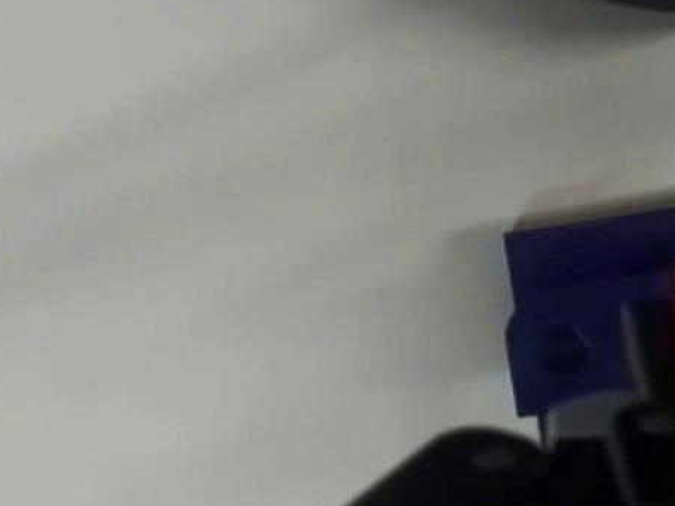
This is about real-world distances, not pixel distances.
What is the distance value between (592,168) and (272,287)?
9.7cm

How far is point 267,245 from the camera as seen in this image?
32.2 cm

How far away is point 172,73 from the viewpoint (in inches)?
13.09

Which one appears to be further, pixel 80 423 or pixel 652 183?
pixel 80 423

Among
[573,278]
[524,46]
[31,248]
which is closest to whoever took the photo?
[573,278]

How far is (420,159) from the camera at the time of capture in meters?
0.313

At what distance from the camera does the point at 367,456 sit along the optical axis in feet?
1.022

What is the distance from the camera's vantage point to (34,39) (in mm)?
343

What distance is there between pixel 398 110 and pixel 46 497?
0.151 metres

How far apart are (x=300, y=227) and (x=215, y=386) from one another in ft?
0.169

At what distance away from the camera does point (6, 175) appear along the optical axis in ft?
1.125

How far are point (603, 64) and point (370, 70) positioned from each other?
2.58 inches

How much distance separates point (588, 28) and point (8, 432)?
7.96 inches

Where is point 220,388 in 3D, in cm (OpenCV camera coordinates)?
(-3.2, 3.9, 32.4)

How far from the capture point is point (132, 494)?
1.077 feet

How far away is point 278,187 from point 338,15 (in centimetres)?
5.1

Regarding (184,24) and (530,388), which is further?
(184,24)

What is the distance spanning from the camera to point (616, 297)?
0.730 feet

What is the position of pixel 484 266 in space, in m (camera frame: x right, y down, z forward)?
(0.041, 0.003, 0.306)

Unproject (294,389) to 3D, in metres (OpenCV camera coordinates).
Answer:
(-0.012, 0.039, 0.318)

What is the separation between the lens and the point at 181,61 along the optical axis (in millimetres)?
332

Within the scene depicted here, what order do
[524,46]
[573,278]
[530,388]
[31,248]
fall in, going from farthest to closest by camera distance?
[31,248], [524,46], [573,278], [530,388]
